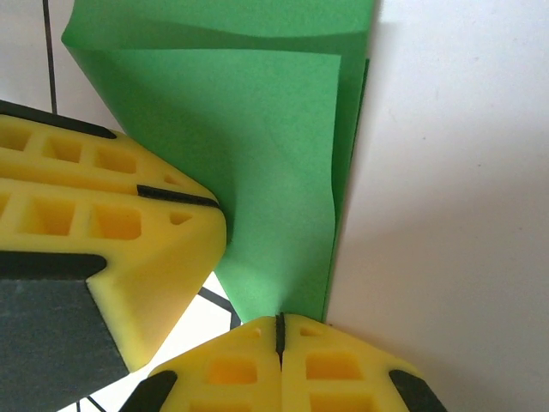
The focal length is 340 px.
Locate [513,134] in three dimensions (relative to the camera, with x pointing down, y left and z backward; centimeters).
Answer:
(-1.3, -4.1, -5.8)

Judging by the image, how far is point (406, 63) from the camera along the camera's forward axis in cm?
6.4

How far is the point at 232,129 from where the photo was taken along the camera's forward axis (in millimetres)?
82

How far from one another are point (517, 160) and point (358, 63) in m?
0.034

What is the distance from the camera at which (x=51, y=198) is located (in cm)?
6.6

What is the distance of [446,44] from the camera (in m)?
0.060

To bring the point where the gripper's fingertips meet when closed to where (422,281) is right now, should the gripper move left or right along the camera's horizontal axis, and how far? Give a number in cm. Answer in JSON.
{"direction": "right", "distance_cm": 2.9}

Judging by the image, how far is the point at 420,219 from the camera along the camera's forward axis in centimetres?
6.9

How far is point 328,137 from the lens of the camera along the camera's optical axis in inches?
2.82

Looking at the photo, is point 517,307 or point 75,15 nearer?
point 517,307

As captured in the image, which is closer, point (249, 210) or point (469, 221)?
point (469, 221)

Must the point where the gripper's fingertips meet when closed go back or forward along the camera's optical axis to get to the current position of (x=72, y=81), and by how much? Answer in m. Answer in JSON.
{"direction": "forward", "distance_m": 0.031}

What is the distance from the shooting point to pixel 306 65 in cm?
6.9

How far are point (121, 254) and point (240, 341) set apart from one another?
1.26 inches

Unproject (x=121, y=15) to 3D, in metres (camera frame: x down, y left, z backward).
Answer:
(-0.057, 0.045, -0.098)

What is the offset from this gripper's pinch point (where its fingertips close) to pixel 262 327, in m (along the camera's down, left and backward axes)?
(-0.006, 0.005, 0.011)

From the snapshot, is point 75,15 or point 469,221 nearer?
point 469,221

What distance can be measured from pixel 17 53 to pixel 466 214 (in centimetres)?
17.7

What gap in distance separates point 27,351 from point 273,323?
5.0 cm

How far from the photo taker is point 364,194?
7.4 centimetres

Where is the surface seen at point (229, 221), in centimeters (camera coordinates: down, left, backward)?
(0.3, 1.2, -9.3)

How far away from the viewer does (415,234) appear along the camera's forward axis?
0.070 meters

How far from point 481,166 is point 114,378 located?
9.0cm

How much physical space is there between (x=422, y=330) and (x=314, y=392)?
30 millimetres

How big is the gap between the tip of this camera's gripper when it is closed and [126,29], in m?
0.098
